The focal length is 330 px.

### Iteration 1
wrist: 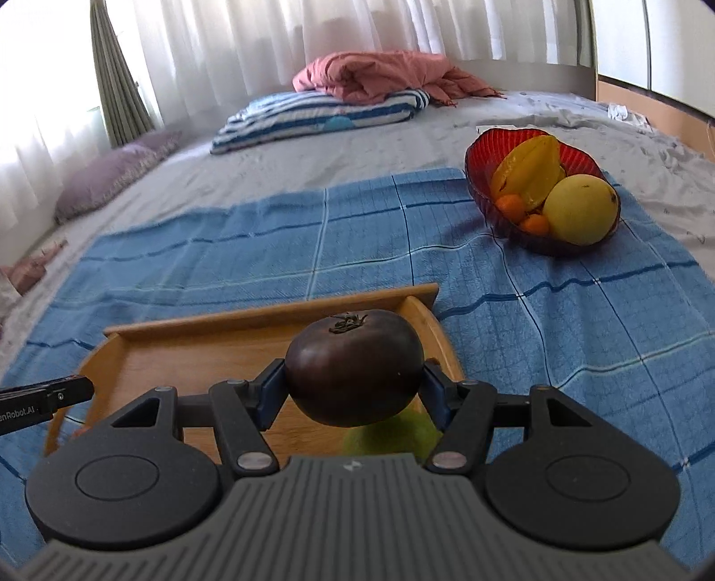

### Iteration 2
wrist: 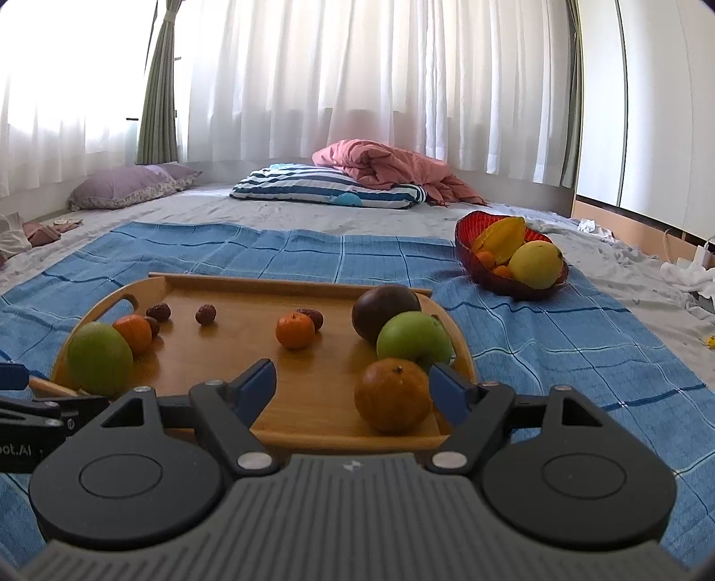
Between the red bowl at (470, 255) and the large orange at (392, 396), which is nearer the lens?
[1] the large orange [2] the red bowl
[1] the large orange
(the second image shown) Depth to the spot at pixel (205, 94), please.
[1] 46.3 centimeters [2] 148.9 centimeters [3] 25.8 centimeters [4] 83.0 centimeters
[2] 148.9 centimeters
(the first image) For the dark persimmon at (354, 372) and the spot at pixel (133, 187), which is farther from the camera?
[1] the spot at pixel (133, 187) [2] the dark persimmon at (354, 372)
[1] the spot at pixel (133, 187)
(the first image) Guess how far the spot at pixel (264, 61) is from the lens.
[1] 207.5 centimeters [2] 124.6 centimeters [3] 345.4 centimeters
[2] 124.6 centimeters
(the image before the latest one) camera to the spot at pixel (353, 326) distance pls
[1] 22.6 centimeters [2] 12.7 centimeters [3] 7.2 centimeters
[2] 12.7 centimeters
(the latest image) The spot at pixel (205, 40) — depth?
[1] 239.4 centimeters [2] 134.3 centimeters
[2] 134.3 centimeters
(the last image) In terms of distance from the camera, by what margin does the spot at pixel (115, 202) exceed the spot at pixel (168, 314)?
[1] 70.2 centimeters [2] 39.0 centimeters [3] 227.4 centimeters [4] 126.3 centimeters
[1] 70.2 centimeters
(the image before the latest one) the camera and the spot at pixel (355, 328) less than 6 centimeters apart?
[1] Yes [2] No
[2] No
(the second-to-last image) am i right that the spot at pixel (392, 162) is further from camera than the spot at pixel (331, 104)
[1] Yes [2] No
[2] No
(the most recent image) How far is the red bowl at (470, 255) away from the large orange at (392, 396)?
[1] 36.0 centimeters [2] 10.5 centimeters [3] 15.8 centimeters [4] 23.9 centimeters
[1] 36.0 centimeters
